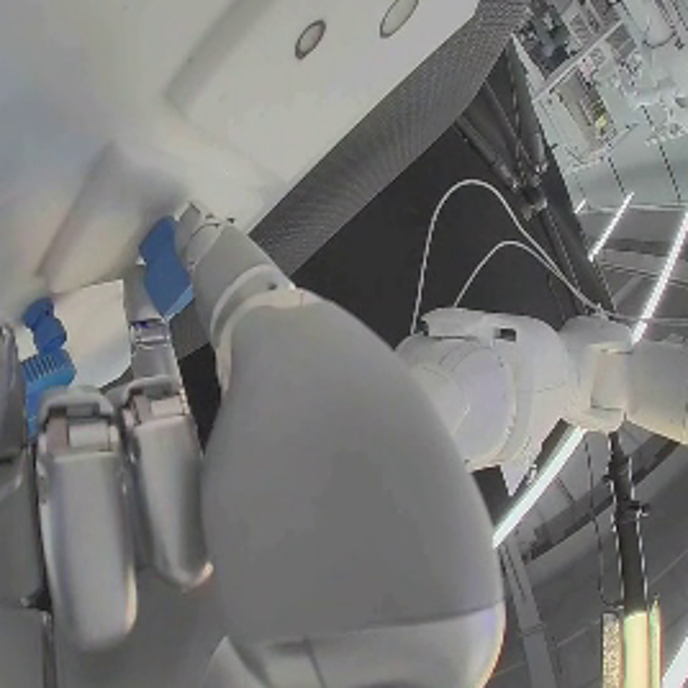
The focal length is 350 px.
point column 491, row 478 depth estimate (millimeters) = 1199
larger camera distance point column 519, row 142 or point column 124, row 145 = point column 519, row 142
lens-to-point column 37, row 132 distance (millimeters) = 50
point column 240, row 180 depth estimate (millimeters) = 153
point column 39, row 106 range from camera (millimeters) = 46
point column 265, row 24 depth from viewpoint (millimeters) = 77
